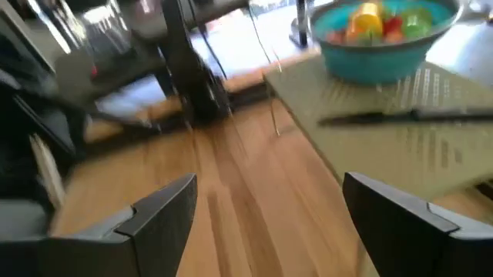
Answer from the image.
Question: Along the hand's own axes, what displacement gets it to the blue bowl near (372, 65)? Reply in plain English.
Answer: I can touch the blue bowl near (372, 65) with my fingertips by moving 147 mm to the right, 31 mm up and 241 mm forward.

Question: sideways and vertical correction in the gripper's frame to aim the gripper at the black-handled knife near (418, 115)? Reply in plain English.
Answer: Aligning the claw with the black-handled knife near (418, 115) in the gripper's own frame takes 187 mm to the right and 22 mm down.

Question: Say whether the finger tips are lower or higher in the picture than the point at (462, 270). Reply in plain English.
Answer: The finger tips are higher in the picture.

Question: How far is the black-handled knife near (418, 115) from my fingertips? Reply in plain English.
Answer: The black-handled knife near (418, 115) lies roughly 266 mm from the fingertips.

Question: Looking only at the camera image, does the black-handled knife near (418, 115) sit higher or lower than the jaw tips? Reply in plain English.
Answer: The black-handled knife near (418, 115) is higher in the camera image.

